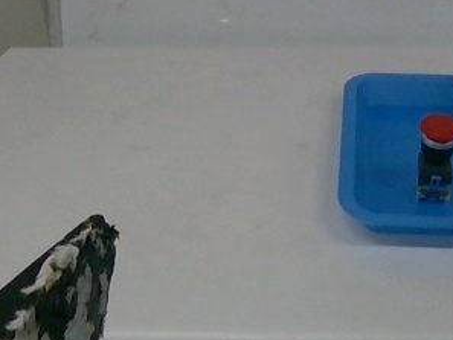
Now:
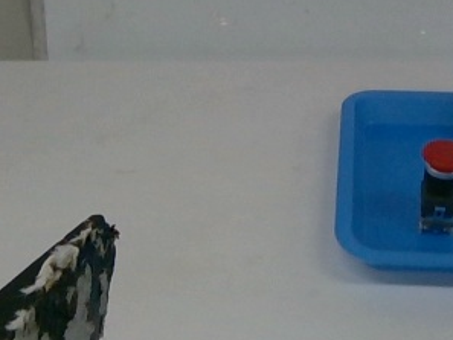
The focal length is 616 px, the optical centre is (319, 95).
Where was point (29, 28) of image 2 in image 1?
[44, 17]
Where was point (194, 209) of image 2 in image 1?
[205, 180]
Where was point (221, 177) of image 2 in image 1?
[230, 152]
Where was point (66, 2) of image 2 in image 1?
out of view
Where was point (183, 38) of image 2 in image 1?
[192, 28]
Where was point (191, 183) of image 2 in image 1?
[202, 157]
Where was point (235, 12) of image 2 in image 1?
[242, 3]
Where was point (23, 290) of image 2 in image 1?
on the gripper
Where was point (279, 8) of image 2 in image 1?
out of view
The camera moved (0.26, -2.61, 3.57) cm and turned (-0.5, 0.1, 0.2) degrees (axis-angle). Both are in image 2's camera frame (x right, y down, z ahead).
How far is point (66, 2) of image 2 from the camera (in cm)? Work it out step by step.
Same point in image 1: out of view, so can't triangulate
Estimated depth ≈ 82.5 cm
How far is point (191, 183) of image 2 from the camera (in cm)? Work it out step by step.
Same point in image 1: (202, 157)
Lens distortion: small
Corrected for the turn = (202, 157) rotated by (0.5, -0.1, -0.2) degrees = (201, 152)
Disparity in y = 152 - 183 = -31 px
Pixels from centre = 152 - 95 = 57 px
Depth = (focal length × move down - pixels from centre × move ahead) / disparity = (616 × (-2.61) - 57 × 3.57) / (-31) = (-1607.76 - 203.49) / (-31) = -1811.25 / (-31) = 58.4 cm
